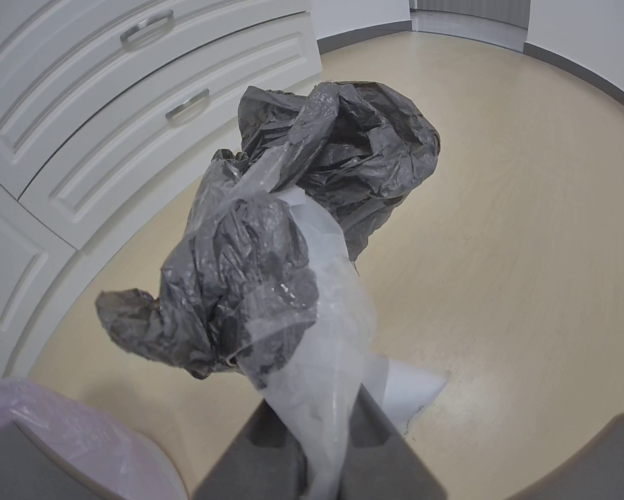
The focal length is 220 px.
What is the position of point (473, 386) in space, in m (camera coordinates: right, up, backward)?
(0.170, -0.145, -0.177)

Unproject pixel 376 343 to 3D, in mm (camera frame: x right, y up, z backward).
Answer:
(71, -103, -228)

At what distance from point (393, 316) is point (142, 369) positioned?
382mm

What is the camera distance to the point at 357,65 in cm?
78.3

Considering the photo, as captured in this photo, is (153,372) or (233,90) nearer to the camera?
(153,372)

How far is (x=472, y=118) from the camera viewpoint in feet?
1.371

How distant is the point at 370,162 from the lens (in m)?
0.072

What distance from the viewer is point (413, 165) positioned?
7.4cm

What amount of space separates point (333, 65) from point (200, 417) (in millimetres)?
1256

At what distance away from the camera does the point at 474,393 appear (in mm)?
173

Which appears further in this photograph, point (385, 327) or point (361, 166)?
point (385, 327)

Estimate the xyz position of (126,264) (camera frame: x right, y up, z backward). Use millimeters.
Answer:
(-415, -34, -403)

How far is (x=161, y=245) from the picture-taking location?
0.403 m

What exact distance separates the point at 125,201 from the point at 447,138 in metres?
0.714

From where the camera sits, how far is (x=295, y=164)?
0.068 m

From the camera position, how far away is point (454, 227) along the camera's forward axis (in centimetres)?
28.1

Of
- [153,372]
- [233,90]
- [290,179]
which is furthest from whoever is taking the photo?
[233,90]

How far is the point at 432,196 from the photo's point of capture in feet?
1.044

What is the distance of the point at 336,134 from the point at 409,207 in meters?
0.274

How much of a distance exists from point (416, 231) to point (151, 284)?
459 mm

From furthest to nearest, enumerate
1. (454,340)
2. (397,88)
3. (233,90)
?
(397,88), (233,90), (454,340)

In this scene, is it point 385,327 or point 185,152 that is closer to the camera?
point 385,327

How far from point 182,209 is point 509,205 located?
0.634 m
